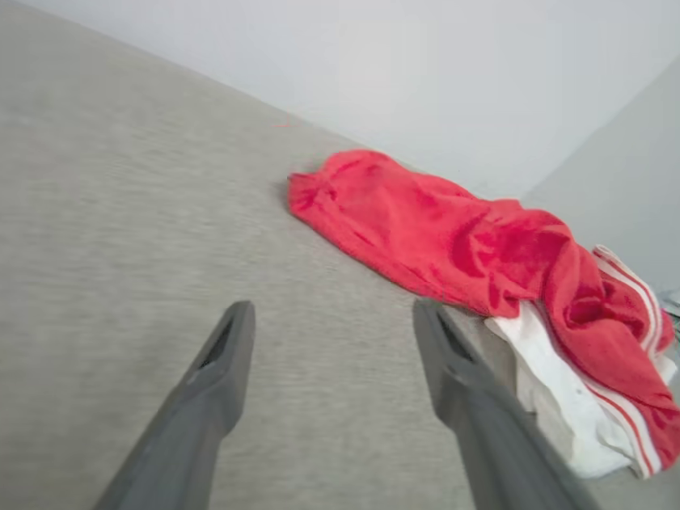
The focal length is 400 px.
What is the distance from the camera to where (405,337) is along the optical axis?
22.9cm

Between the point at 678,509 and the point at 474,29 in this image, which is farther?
the point at 474,29

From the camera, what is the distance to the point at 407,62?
52.1 cm

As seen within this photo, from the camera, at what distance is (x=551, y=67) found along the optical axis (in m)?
0.57

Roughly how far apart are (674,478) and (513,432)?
1.177 feet

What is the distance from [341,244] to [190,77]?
18.3 centimetres

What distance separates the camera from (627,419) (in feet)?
0.87

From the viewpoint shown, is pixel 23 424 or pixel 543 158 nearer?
pixel 23 424

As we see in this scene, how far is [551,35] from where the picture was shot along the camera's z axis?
1.758 ft

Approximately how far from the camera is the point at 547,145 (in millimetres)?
690

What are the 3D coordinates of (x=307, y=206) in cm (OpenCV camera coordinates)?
(-2.0, -3.0, 24.7)

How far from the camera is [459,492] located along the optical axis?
7.35 inches

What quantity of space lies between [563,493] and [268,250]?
0.589ft

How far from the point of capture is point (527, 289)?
293 mm

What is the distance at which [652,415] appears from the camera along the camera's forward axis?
271mm

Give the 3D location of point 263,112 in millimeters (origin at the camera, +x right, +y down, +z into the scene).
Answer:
(-63, -115, 322)

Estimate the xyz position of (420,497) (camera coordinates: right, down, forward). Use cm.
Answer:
(3.5, 10.7, 17.5)

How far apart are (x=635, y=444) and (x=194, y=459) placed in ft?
1.02

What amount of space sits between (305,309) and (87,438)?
0.11 meters

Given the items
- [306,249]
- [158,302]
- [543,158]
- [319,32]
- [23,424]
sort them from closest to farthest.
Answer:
[23,424], [158,302], [306,249], [319,32], [543,158]

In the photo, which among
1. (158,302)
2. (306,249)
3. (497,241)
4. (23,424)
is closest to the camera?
(23,424)

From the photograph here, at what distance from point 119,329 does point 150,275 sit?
0.03m

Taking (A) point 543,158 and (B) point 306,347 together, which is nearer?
(B) point 306,347
